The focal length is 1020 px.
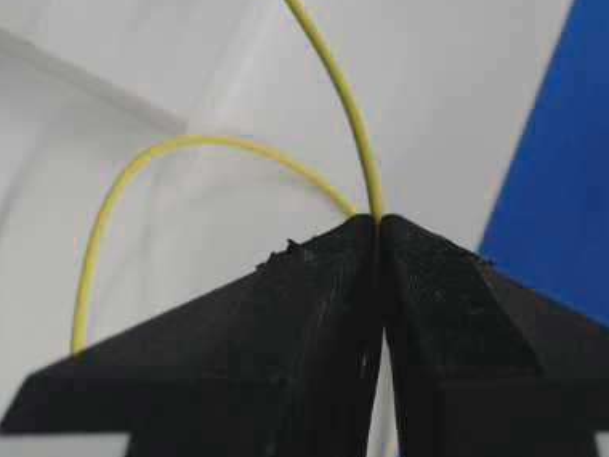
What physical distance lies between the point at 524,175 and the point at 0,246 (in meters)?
0.149

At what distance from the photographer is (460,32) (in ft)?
0.959

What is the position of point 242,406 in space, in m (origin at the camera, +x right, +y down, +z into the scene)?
(-0.004, 0.013, 0.073)

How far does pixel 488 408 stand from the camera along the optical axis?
0.073m

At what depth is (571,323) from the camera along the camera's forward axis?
3.71 inches

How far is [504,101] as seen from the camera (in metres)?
0.293

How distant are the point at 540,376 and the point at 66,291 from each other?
193 mm

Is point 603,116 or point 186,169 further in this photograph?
point 603,116

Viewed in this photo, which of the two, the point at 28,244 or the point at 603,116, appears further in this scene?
the point at 603,116

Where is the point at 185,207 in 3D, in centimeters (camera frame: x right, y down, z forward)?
(-3.1, -0.5, 26.7)

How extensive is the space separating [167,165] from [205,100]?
20 mm

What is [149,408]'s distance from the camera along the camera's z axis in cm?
7.3

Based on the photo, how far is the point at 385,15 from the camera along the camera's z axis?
0.942 feet

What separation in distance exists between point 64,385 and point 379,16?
225mm

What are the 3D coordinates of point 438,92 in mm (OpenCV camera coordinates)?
(38, -39, 289)

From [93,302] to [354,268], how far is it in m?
0.139

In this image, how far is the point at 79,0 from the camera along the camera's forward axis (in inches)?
9.69

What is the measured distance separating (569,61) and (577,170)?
0.111 ft

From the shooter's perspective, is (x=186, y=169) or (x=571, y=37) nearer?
(x=186, y=169)

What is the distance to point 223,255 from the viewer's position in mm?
269

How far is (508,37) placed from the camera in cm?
29.5
